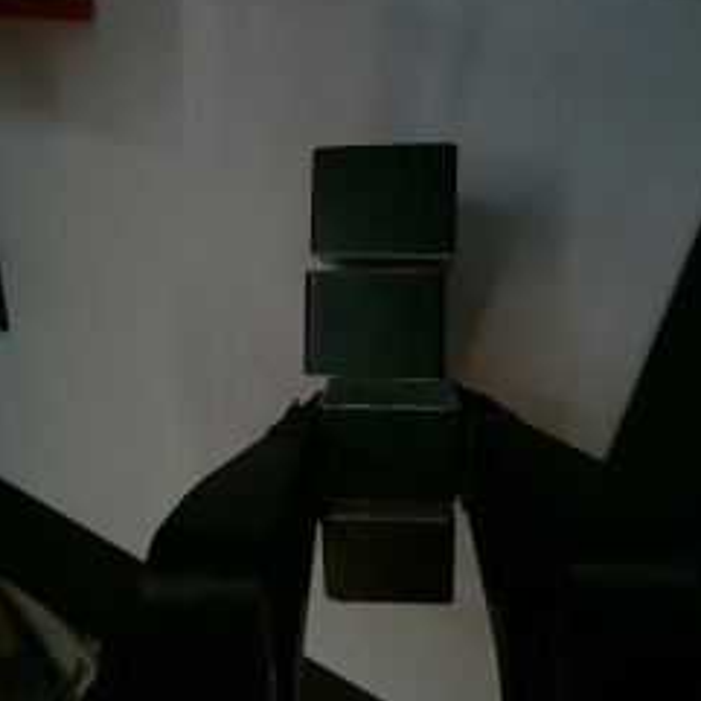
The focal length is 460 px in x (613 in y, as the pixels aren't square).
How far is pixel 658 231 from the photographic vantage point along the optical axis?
14.9cm

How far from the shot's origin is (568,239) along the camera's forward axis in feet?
0.52

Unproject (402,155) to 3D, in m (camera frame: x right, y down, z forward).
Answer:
(0.013, -0.036, 0.113)

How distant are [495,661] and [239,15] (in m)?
0.25

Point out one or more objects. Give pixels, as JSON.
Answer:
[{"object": "sushi roll", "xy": [379, 303]}]

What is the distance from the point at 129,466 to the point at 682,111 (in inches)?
11.88

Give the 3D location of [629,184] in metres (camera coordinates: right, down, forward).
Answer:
(0.092, -0.041, 0.148)

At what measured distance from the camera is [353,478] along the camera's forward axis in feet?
0.38

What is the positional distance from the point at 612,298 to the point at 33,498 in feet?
1.27

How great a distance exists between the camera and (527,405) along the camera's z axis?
183mm

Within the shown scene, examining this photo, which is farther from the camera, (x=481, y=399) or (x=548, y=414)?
(x=548, y=414)

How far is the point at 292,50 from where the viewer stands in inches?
6.81

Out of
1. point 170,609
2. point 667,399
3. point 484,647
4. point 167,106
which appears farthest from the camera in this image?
point 484,647

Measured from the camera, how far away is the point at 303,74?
17.4 centimetres

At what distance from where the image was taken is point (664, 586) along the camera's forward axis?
6.9 centimetres

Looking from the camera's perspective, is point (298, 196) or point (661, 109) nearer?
point (661, 109)

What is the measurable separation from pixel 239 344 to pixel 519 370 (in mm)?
129

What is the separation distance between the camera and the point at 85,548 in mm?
332
